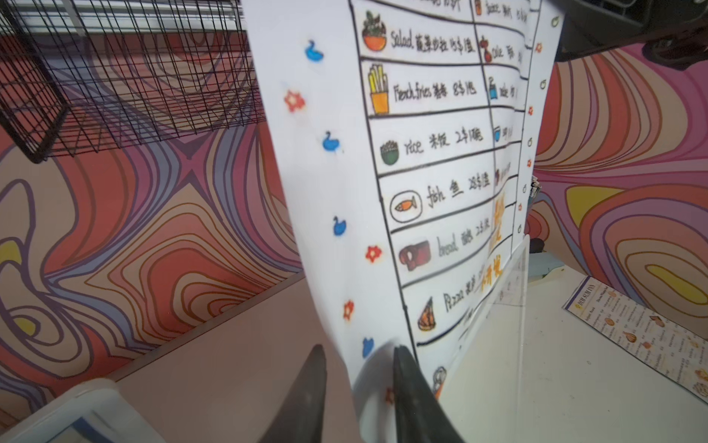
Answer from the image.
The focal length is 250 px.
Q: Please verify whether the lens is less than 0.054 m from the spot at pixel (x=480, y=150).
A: Nope.
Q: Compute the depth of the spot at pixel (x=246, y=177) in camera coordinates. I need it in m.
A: I'd estimate 0.450 m.
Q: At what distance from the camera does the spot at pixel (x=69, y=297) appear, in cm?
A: 36.3 cm from the camera.
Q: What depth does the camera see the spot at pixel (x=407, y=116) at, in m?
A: Looks like 0.098 m.
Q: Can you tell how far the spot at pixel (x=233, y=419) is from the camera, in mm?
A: About 375 mm.
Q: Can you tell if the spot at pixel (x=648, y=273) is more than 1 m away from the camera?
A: Nope.
